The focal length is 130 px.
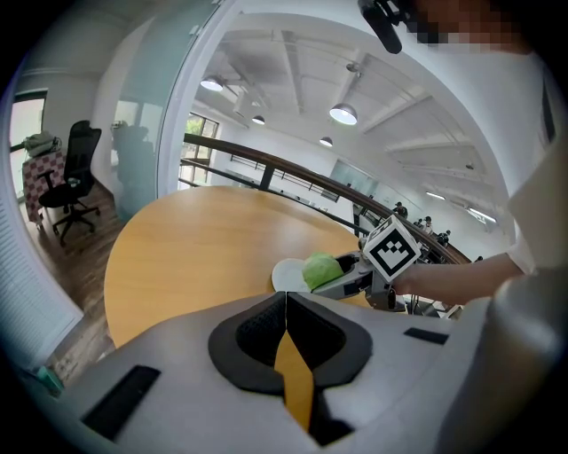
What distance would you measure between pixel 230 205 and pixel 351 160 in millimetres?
6652

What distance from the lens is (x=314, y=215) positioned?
2.597 ft

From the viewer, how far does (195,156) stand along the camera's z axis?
4.819 metres

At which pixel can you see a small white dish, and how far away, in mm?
(286,276), 302 mm

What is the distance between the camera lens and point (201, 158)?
5.206 meters

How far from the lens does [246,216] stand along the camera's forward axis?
499 millimetres

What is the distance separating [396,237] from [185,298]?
34.6 cm

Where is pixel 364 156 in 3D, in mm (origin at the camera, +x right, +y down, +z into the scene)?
(3651, -3172, 5249)

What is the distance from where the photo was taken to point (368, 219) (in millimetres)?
5715

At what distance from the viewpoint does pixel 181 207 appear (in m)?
0.398

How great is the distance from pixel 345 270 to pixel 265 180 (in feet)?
2.632

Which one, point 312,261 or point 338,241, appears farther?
point 338,241

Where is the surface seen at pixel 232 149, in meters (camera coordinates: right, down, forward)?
(-0.375, -0.548, 0.856)

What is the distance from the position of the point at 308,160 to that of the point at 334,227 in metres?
6.054

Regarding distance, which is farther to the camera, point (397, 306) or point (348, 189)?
point (348, 189)

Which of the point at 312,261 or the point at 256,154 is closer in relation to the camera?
the point at 312,261

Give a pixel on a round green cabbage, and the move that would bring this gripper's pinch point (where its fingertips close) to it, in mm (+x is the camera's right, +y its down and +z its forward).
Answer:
(319,269), offset (56, 28, 125)

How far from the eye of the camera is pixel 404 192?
17.780ft

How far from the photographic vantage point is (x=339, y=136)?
5123 mm
